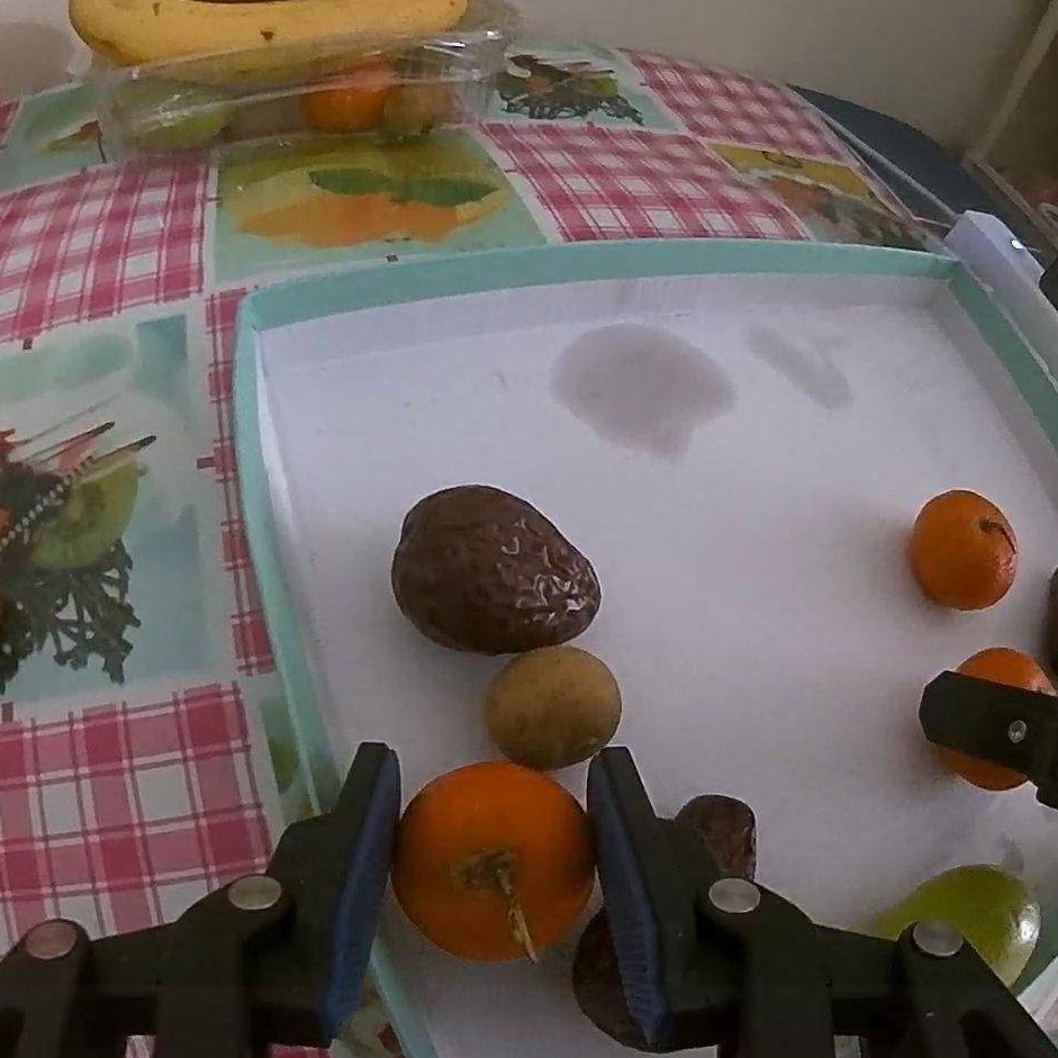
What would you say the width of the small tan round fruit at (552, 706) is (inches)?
1.0 in
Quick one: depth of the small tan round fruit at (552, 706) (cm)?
12.6 cm
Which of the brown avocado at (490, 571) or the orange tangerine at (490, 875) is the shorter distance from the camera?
the orange tangerine
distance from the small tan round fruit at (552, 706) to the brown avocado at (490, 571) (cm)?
2.8 cm
